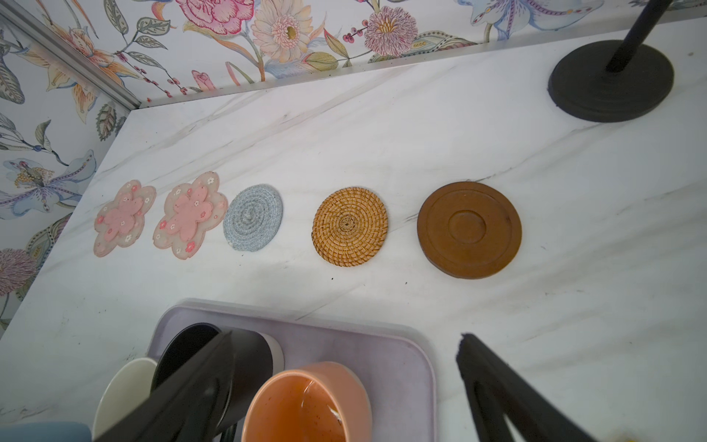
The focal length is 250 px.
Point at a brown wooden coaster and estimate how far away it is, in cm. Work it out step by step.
Position in the image: (470, 229)
Endpoints: (469, 182), (469, 278)
Apparent span = 278 - 182 = 96 px
Physical span ≈ 10.8 cm
Depth = focal length * physical span / apparent span = 250 * 10.8 / 96 = 28.1 cm
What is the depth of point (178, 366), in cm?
23.6
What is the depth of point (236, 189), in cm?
43.3
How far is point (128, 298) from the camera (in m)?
0.41
